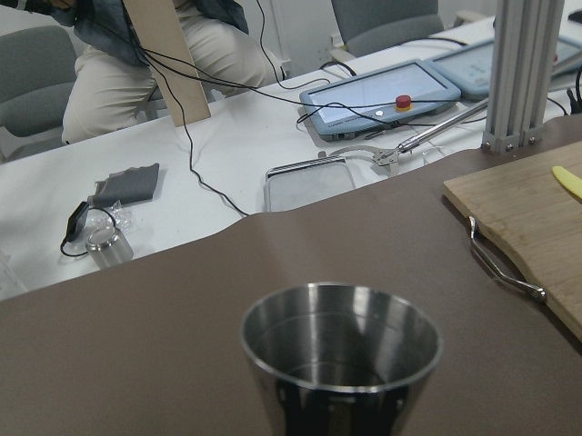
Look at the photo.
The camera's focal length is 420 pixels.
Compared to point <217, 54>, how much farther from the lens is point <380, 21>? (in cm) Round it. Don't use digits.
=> Forty-two centimetres.
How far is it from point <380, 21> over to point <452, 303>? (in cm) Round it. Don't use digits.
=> One hundred fifty-three centimetres.
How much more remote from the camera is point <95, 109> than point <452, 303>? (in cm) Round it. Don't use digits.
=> Seventy-five centimetres.
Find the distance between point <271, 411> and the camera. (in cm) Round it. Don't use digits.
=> Nineteen centimetres.
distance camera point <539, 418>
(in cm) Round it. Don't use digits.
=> Thirty centimetres.
